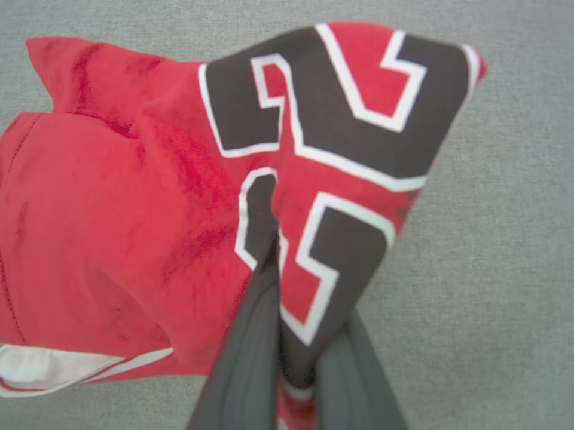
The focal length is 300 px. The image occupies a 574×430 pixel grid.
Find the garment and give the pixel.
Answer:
(121, 209)

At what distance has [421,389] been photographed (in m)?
0.155

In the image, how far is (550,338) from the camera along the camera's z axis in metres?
0.158

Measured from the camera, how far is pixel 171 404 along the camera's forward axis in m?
0.163

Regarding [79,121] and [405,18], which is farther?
[405,18]

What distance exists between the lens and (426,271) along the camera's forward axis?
0.541 ft

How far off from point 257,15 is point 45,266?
0.674ft

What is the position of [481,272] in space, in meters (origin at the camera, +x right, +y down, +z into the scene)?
(0.112, 0.033, 0.165)

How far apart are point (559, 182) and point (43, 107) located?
0.333 m

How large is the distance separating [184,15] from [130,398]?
0.820 ft

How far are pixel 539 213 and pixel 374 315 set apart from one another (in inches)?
4.67

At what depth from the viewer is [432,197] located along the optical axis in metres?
0.172

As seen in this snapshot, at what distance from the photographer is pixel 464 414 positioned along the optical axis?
15.3 cm

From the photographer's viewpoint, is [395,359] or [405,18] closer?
[395,359]

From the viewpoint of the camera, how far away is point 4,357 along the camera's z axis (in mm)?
160

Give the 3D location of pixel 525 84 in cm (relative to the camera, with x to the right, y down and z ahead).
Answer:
(16.1, -8.8, 18.7)

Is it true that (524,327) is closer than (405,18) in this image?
Yes

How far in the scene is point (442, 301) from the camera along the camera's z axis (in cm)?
16.2
